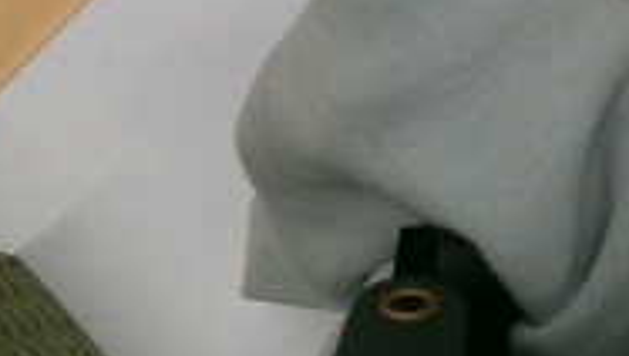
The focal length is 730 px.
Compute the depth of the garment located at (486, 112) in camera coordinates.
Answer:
roughly 7.6 cm
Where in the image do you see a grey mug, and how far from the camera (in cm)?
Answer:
I don't see a grey mug.
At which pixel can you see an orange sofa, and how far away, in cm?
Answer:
I don't see any orange sofa in this image.
